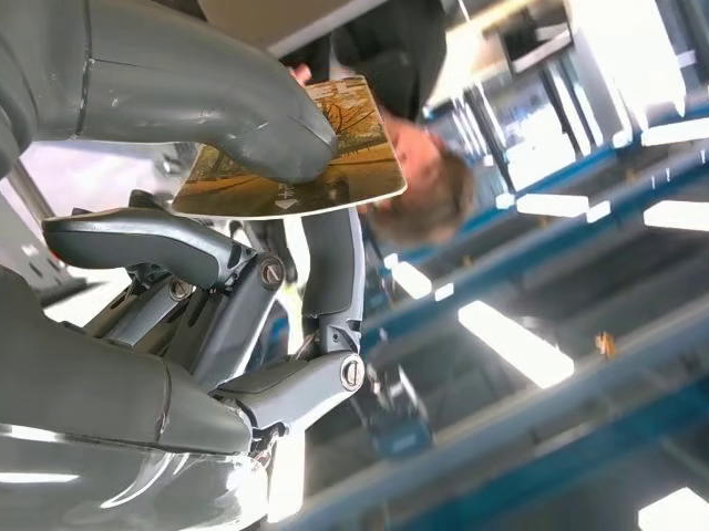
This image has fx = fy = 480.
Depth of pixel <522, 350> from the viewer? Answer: Its depth is about 116.8 in.
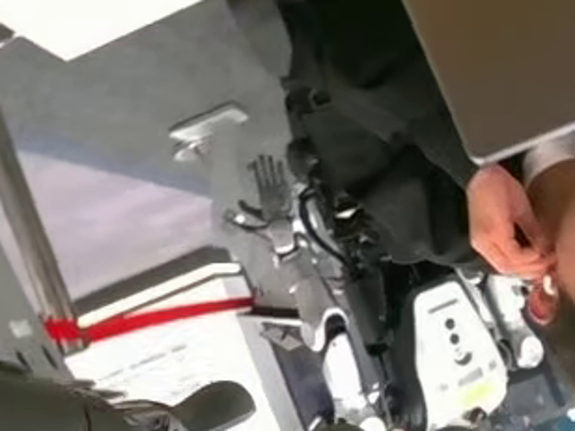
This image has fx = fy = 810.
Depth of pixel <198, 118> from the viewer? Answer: Its depth is about 145.8 in.
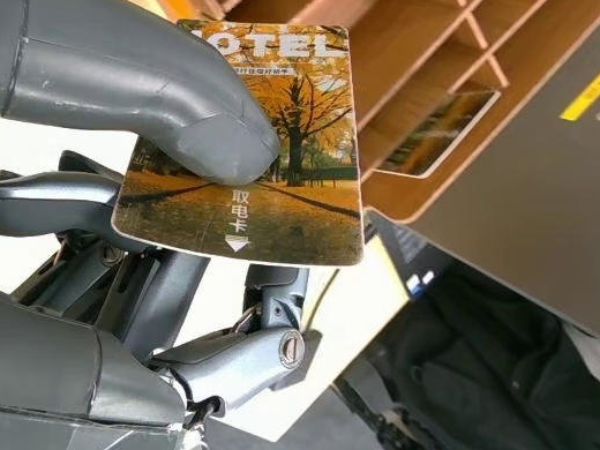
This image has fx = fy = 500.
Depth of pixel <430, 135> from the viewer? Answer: Its depth is about 9.8 in.
